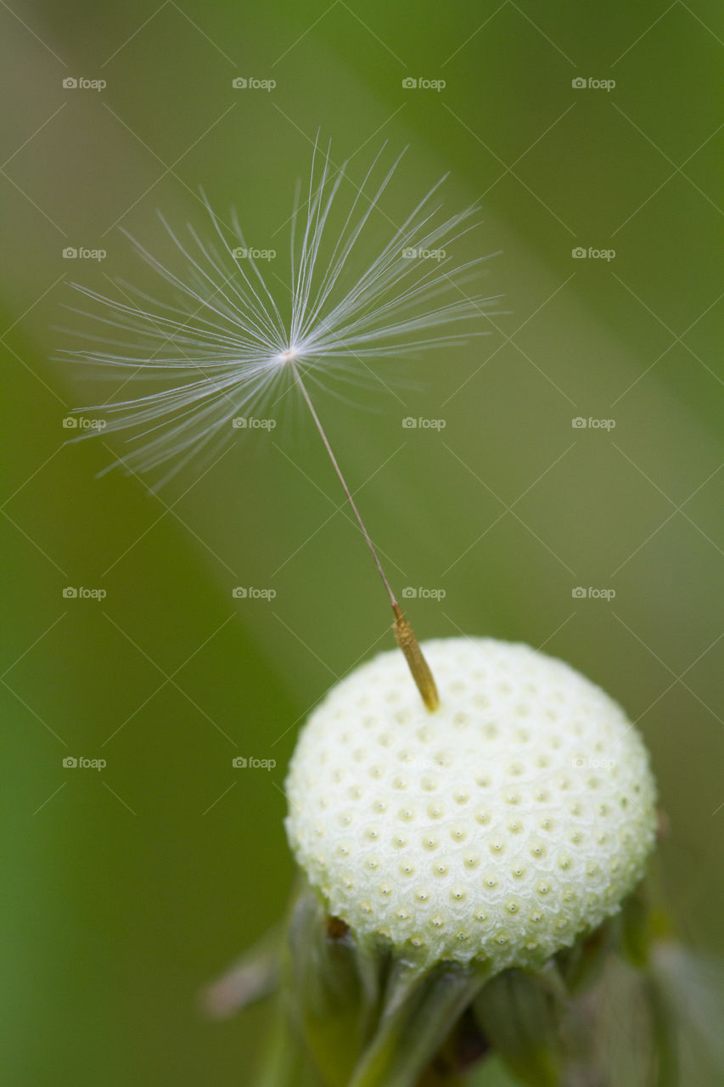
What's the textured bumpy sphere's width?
I'd estimate 11 millimeters.
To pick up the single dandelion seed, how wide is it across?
roughly 15 millimeters
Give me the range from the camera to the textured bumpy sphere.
I'd estimate 37 millimeters.
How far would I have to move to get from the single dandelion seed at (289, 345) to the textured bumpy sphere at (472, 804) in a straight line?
About 17 millimeters apart.
